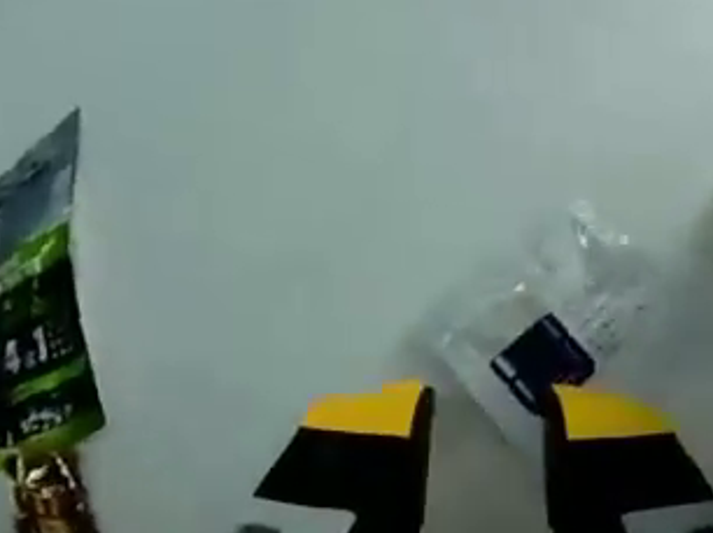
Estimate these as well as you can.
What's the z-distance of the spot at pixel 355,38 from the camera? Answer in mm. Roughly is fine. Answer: 183
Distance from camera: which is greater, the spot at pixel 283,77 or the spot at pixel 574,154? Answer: spot at pixel 283,77
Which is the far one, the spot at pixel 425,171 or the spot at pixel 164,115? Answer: spot at pixel 164,115
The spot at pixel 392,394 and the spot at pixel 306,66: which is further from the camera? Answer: spot at pixel 306,66
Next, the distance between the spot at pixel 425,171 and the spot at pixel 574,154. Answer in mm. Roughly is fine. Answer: 48
